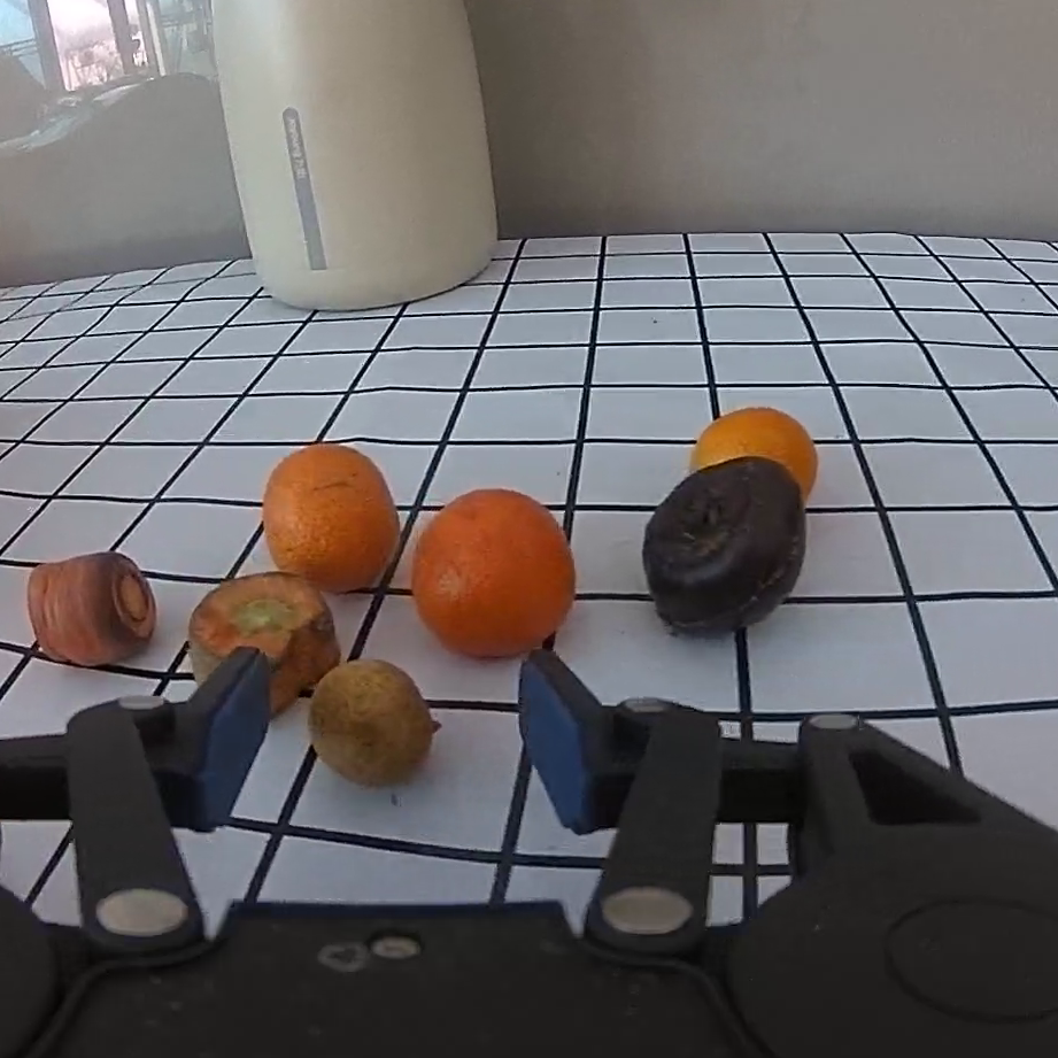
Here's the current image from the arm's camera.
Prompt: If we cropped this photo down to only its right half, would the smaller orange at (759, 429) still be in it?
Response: yes

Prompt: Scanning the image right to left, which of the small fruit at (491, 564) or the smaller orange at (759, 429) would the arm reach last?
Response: the small fruit

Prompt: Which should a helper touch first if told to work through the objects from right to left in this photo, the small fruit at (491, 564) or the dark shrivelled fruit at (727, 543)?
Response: the dark shrivelled fruit

